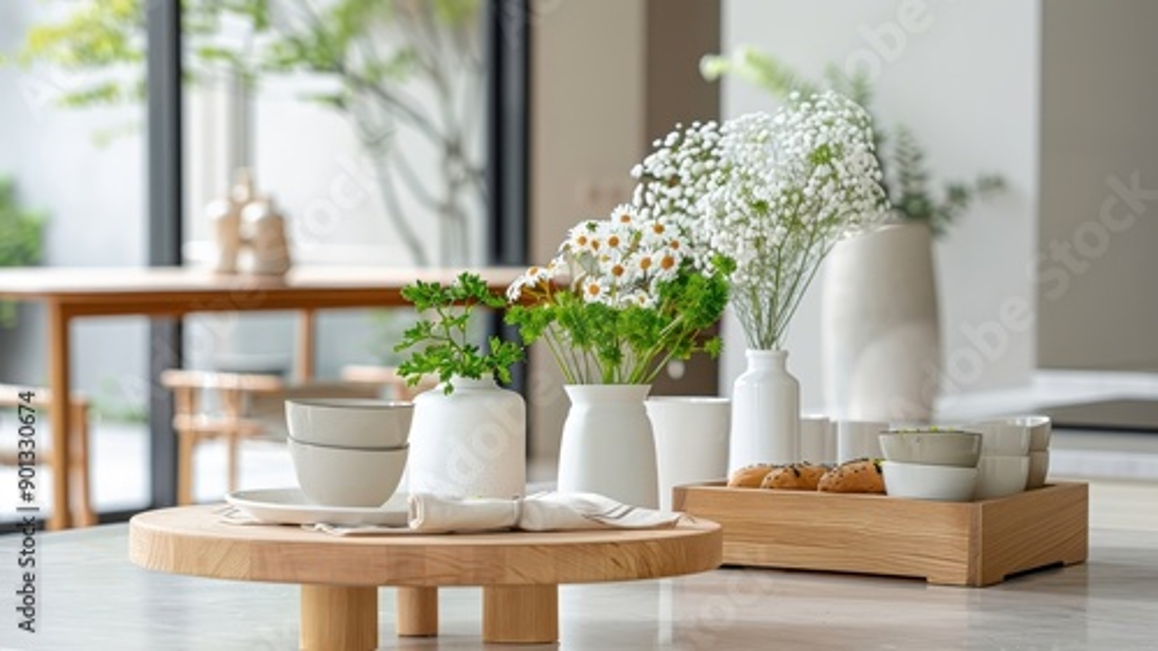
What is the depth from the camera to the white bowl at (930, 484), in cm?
256.4
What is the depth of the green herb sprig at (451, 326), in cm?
246.6
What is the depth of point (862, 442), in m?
2.87
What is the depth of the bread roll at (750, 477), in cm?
266.3
